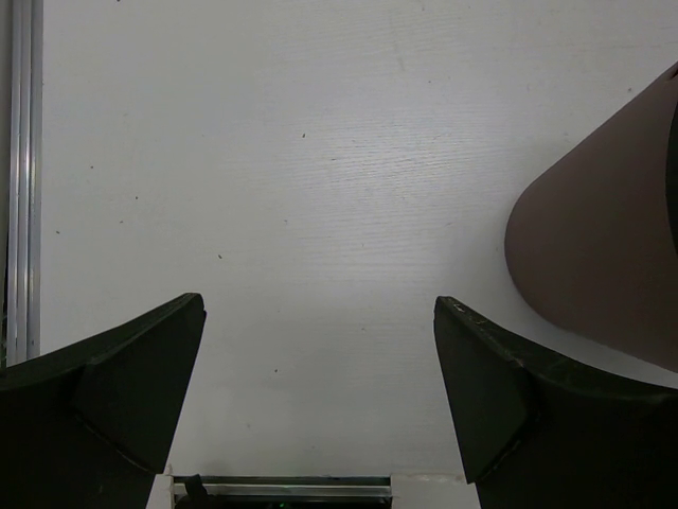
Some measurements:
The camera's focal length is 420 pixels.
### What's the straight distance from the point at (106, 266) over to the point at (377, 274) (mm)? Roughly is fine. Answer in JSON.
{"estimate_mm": 267}

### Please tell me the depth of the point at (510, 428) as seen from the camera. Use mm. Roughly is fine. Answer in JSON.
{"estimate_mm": 86}

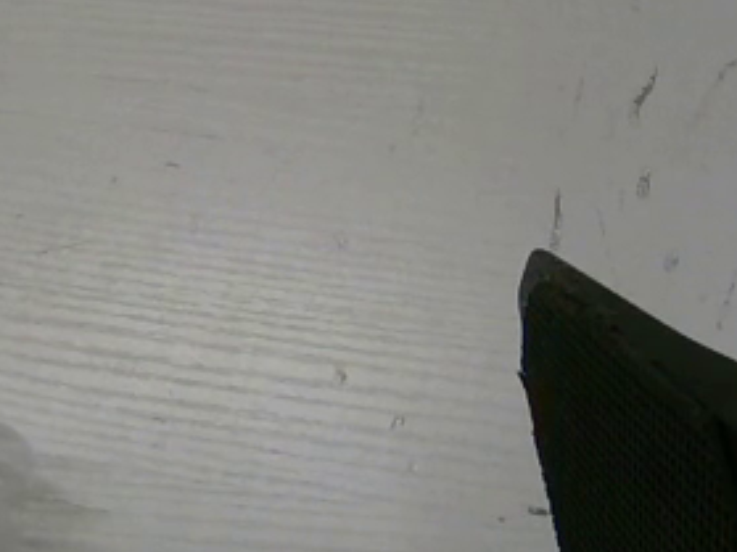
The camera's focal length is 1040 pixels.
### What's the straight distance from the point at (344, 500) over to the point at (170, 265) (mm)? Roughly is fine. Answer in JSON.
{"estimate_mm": 69}

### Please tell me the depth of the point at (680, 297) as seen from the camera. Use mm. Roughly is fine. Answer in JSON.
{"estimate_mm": 255}

